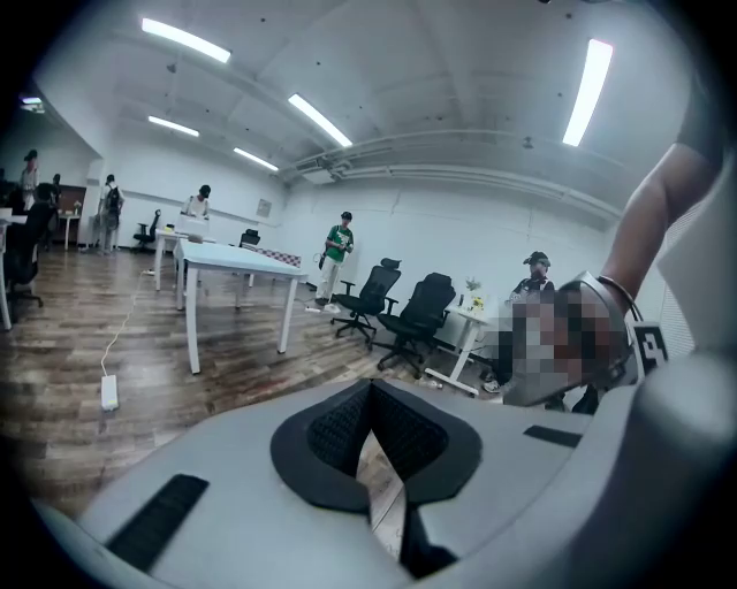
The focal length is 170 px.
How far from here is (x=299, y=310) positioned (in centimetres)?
252.3

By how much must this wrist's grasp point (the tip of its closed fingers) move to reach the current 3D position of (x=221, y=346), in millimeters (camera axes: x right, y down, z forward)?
(-1208, 374, 1026)

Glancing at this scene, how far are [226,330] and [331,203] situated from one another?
3869 millimetres

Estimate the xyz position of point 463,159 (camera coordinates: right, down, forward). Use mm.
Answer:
(1633, -2358, 2365)

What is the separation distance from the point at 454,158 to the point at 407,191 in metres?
1.078

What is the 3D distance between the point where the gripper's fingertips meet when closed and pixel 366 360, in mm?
1702

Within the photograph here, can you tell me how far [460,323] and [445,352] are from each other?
20.69 inches

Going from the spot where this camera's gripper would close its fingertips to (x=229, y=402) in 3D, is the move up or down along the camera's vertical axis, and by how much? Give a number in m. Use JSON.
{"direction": "down", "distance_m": 0.557}

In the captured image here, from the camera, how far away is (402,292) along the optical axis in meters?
3.053

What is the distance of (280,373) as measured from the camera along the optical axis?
113.8 cm

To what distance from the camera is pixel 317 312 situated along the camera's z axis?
8.756ft

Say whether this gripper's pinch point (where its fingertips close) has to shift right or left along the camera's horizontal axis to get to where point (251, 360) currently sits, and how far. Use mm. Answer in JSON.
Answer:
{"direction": "left", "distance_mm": 916}

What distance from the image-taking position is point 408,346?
2316 millimetres

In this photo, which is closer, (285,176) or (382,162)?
(382,162)

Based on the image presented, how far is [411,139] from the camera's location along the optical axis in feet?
7.923

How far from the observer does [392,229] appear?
10.539 feet

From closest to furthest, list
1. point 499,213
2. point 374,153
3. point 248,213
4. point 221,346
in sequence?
1. point 221,346
2. point 499,213
3. point 374,153
4. point 248,213

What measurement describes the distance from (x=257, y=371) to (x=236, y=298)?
1.294m

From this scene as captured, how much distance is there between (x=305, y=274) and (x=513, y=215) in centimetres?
306.1

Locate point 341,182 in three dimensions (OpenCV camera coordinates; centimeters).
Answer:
(-72.0, -288.3, 399.3)

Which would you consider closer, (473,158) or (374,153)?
(473,158)

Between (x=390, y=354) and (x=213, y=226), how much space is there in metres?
5.670

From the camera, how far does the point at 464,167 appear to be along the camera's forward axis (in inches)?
79.14

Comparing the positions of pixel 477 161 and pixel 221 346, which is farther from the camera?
pixel 477 161

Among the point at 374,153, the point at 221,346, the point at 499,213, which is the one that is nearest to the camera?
the point at 221,346

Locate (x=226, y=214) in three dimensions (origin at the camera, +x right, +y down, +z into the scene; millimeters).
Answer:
(-4137, -2316, 3940)

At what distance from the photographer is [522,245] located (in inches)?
81.65
